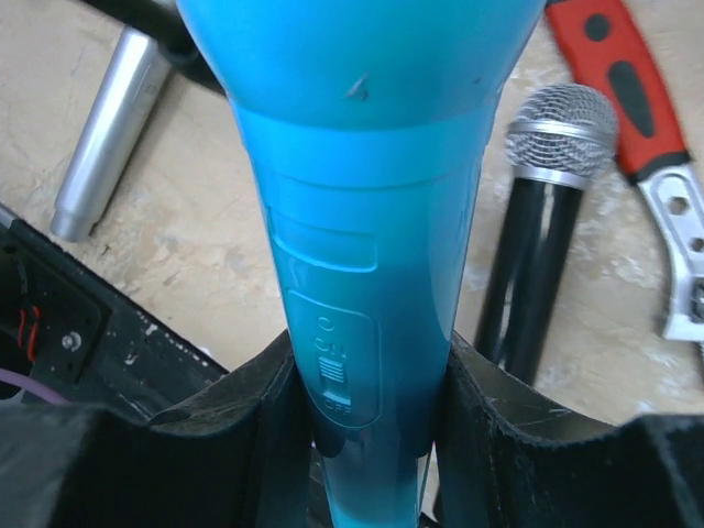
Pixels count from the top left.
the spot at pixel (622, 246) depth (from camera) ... 0.240 metres.
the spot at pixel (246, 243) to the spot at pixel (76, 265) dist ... 0.158 metres.
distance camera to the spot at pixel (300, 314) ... 0.081 metres.
